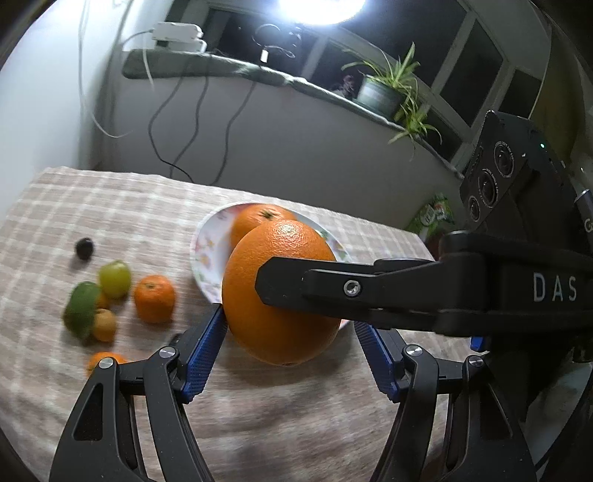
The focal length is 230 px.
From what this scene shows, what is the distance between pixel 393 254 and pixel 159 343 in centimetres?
38.3

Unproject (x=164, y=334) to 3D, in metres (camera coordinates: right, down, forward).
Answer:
(-0.105, 0.072, 0.156)

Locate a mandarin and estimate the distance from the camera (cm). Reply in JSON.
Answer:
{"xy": [154, 299], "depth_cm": 14.6}

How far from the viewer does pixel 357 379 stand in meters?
0.19

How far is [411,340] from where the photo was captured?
9.74 inches

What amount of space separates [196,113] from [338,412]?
0.60 metres

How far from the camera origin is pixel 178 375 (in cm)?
6.5

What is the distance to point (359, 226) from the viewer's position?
411 millimetres

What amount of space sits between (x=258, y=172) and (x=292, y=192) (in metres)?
0.13

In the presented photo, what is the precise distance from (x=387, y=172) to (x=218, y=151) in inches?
21.47

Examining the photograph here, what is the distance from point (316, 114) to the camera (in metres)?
0.53

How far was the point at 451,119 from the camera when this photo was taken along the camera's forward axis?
1.28 meters

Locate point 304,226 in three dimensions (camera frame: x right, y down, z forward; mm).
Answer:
(7, -11, 120)

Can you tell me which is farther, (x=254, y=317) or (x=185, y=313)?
(x=185, y=313)

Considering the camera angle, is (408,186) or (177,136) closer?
(177,136)

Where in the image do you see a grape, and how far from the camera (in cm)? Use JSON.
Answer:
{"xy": [115, 279], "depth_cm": 14.8}

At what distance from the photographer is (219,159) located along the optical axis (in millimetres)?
561

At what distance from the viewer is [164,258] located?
20.7 cm

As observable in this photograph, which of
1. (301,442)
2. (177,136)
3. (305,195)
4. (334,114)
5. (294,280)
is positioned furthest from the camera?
(305,195)
